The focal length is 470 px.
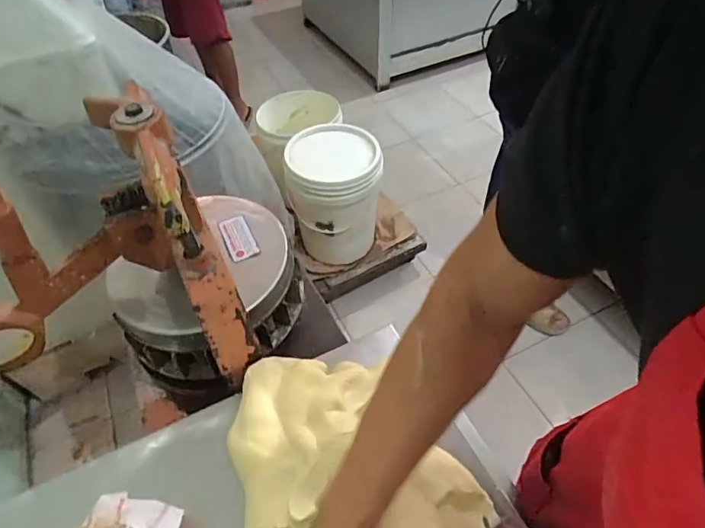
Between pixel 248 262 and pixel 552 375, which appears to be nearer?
pixel 248 262

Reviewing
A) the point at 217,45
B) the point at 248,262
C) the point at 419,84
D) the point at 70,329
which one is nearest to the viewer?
the point at 248,262

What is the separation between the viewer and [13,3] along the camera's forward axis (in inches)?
32.72

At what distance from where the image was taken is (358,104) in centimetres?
228.3

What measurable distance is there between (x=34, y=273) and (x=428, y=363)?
542 millimetres

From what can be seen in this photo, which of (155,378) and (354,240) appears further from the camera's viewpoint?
(354,240)

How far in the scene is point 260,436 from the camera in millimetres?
534

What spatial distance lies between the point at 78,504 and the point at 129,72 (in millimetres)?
824

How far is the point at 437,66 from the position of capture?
8.728 ft

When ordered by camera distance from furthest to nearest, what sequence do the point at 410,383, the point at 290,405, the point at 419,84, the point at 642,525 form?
the point at 419,84, the point at 290,405, the point at 410,383, the point at 642,525

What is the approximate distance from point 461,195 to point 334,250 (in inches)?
28.68

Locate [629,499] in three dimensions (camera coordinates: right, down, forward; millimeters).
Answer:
(181, 154, 318)

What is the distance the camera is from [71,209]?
102.9 centimetres

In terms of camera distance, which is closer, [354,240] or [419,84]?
[354,240]

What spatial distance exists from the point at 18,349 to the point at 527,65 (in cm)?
117.4

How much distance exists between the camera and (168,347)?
2.229ft

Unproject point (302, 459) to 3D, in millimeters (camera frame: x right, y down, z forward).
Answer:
(-54, 212, 518)

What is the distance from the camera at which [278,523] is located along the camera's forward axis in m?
0.499

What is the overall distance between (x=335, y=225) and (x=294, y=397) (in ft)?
3.254

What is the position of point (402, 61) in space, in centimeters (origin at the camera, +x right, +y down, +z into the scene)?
(26.8, -110.7, 252.3)

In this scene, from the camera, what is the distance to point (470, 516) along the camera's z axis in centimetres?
52.3

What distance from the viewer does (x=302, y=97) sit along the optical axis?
5.496 feet

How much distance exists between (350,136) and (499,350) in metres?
1.171
